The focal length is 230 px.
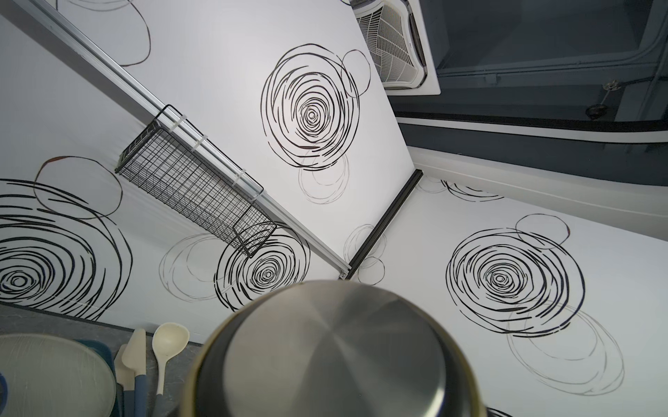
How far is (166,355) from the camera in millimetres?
535

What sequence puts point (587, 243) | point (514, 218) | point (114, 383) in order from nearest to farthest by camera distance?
point (114, 383), point (587, 243), point (514, 218)

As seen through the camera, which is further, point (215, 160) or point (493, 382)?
point (493, 382)

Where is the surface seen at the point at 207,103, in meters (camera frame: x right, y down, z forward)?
(-0.281, -0.227, 0.526)

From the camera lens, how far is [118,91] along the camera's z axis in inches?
17.32

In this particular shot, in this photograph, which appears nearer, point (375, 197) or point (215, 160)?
point (215, 160)

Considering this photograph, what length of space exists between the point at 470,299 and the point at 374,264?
0.349 m

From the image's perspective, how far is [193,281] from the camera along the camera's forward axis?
633mm

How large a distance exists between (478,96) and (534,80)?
444 mm

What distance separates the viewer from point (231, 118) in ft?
1.843

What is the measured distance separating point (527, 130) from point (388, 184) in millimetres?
1476

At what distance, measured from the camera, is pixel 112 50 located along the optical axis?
1.371 feet

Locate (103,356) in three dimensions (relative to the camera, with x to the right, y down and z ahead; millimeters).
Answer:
(-425, 254, 433)

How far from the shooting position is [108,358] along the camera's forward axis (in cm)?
43.3

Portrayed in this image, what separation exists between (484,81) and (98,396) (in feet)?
9.016

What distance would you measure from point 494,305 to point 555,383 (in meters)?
0.186

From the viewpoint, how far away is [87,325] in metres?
0.473

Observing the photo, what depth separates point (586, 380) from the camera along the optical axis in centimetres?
52.0

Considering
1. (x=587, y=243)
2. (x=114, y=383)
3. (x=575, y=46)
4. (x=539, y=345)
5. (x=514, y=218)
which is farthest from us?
(x=575, y=46)

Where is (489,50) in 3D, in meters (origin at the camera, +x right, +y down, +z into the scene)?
(1.316, -1.258, 1.948)

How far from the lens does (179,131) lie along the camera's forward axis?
1.566 ft

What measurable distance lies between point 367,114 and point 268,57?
35.9cm

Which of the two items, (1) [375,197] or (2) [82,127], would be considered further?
(1) [375,197]
